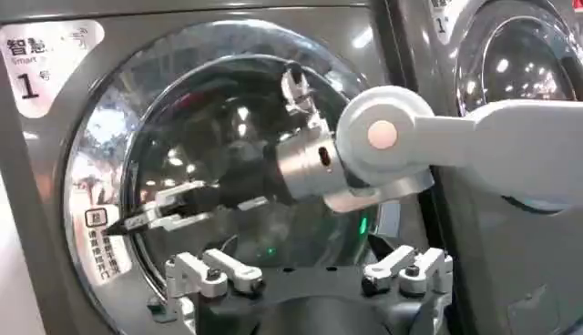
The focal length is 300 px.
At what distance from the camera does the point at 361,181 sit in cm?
28.4

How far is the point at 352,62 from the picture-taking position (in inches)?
25.11

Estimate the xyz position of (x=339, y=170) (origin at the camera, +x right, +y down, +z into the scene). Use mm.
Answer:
(44, -1, 281)

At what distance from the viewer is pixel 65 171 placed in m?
0.38

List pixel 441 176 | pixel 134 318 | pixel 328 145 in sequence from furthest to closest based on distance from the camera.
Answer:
1. pixel 441 176
2. pixel 134 318
3. pixel 328 145

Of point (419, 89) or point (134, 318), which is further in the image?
point (419, 89)

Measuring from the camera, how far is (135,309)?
15.50 inches

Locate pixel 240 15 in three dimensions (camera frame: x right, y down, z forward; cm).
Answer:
(-9.0, -27.1, 52.2)

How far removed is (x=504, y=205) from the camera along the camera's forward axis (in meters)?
0.75

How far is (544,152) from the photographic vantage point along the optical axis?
0.704 feet

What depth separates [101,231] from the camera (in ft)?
1.26

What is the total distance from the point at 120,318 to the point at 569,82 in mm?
1305

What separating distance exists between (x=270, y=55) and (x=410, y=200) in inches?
17.60

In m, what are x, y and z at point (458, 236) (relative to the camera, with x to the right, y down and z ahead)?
(0.395, 0.154, 0.710)

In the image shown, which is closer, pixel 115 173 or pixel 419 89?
pixel 115 173

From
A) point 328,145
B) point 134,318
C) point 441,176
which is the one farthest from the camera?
point 441,176

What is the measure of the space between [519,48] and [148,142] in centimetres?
101.5

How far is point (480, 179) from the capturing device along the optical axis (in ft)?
0.77

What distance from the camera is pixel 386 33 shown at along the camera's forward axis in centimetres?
70.0

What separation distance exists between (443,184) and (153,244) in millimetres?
618

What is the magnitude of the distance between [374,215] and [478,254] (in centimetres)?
36.8

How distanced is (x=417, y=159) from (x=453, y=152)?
0.090 ft
